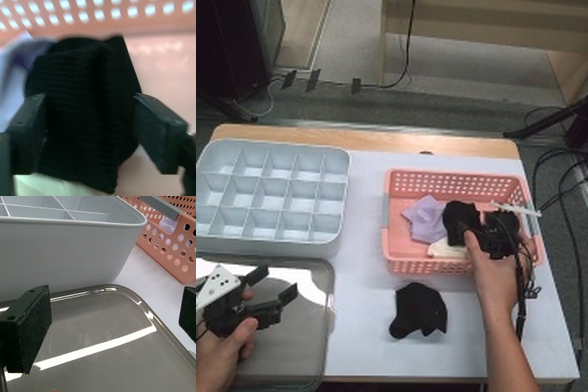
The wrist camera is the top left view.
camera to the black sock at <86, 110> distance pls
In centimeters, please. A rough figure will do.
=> 9cm
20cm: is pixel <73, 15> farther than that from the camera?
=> no
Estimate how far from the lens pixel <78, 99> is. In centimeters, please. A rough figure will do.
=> 9cm
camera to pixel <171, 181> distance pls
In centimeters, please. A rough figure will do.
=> 12cm
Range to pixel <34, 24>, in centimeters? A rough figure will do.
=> 18cm
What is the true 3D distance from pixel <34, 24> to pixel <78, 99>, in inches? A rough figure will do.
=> 5in
